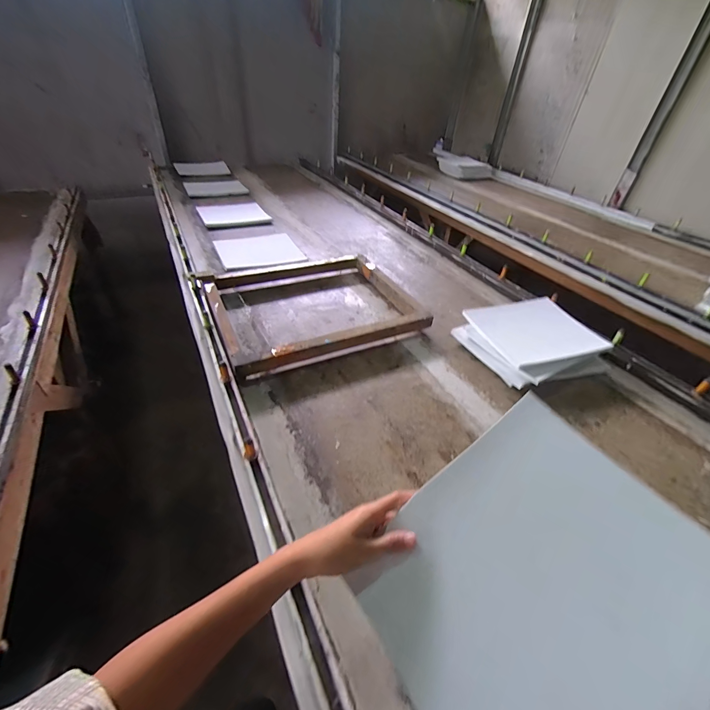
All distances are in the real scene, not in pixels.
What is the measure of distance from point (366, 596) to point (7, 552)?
2.005 ft

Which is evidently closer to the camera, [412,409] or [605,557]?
[605,557]

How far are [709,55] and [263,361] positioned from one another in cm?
258.5

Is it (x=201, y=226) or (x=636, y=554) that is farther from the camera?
(x=201, y=226)

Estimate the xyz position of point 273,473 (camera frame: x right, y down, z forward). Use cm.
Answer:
(-13.5, 19.6, 56.8)

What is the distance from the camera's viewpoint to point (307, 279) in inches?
43.02

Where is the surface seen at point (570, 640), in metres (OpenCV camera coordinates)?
(0.178, 0.236, 0.284)

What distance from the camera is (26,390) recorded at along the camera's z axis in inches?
28.62

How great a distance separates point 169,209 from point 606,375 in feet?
5.406

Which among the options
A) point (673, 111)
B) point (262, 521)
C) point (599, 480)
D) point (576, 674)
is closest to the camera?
point (576, 674)

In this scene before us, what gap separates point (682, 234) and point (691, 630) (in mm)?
2058

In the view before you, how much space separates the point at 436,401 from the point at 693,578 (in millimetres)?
475

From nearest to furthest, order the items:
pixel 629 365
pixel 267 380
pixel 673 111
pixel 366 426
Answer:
pixel 366 426
pixel 267 380
pixel 629 365
pixel 673 111

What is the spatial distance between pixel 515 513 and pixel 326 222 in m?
1.427

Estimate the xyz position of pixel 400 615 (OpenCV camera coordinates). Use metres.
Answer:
(0.042, 0.241, 0.319)

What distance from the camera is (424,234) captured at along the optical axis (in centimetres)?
141.1

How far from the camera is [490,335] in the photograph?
845 millimetres

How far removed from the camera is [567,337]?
0.829 metres

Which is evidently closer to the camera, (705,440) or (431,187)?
(705,440)

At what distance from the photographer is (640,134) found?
195.9 cm

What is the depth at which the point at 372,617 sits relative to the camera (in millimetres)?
319

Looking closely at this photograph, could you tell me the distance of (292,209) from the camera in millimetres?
1619

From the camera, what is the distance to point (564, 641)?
0.938 ft
